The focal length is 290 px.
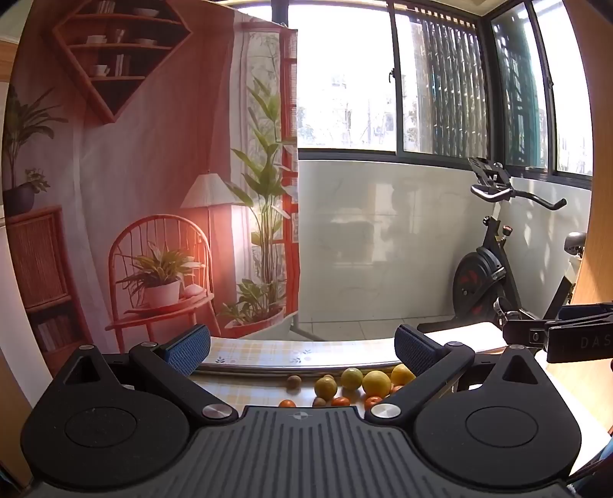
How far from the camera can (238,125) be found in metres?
1.032

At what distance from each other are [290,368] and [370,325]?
4.091ft

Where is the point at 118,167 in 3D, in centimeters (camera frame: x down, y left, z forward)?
(-29.1, 57.8, 74.4)

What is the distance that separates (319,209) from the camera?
5.151 feet

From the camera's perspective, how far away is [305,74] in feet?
4.791

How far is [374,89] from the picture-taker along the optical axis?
149.0 cm

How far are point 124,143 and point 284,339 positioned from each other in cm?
120.1

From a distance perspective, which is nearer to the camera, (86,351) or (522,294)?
(86,351)

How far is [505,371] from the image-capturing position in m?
0.067

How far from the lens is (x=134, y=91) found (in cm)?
70.0

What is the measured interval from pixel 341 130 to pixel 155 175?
1145mm

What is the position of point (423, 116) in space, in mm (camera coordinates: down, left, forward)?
(-918, -785, 1562)

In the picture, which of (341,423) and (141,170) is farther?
(141,170)

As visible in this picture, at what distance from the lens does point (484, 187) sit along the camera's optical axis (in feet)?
3.530

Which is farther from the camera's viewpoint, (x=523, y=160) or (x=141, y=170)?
(x=523, y=160)

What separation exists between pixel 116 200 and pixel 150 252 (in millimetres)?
218

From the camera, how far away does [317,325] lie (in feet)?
5.700
